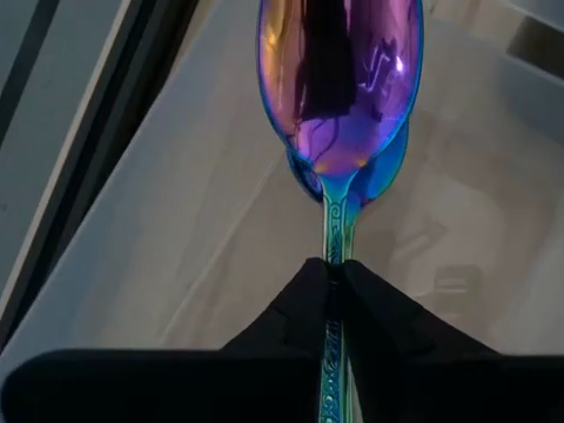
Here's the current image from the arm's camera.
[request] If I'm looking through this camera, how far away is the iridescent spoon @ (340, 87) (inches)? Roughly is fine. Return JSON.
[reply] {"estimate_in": 4}
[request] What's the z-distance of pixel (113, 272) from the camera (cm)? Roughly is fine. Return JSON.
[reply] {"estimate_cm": 18}
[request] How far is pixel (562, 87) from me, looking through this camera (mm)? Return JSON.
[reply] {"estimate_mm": 153}
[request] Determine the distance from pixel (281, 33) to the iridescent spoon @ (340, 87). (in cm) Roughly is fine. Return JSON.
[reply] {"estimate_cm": 2}
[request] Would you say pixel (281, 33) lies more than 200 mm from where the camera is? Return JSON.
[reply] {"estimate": false}
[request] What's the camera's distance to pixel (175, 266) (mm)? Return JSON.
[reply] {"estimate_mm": 176}
